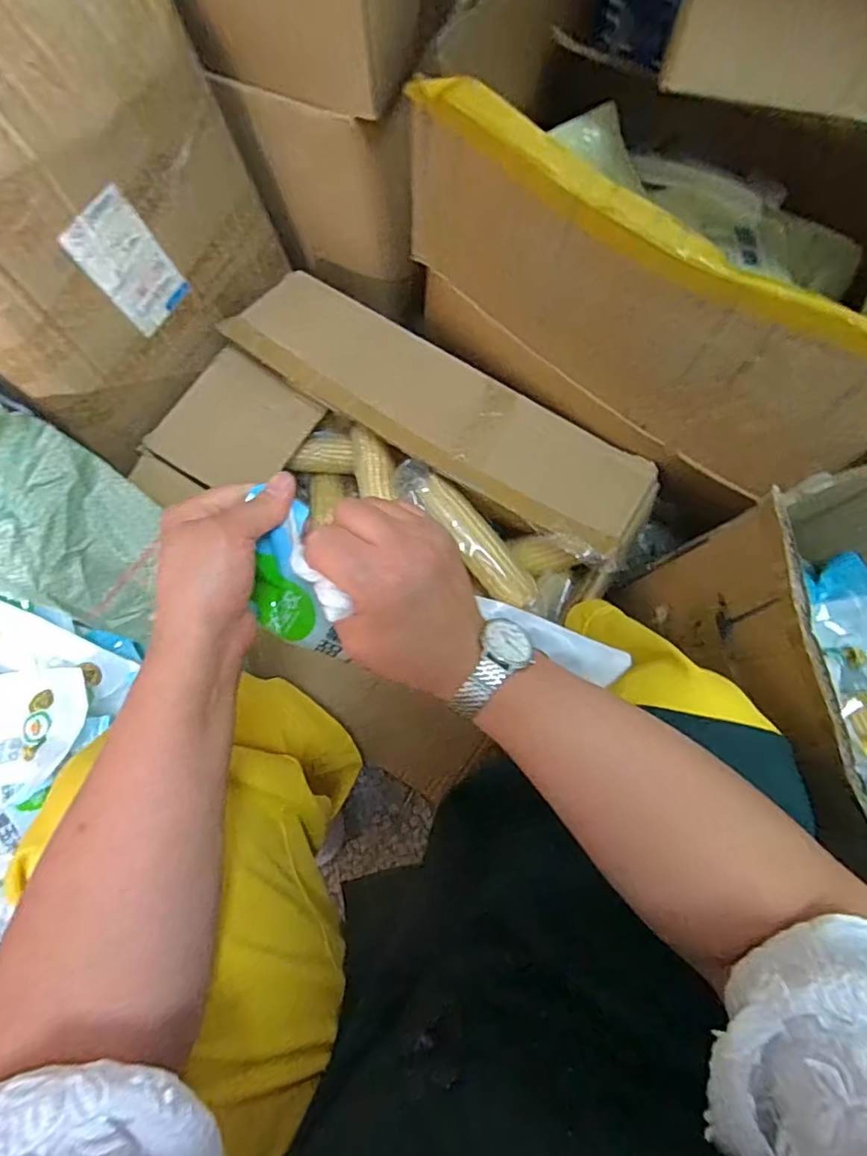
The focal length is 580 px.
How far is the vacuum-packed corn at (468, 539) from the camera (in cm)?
68.4
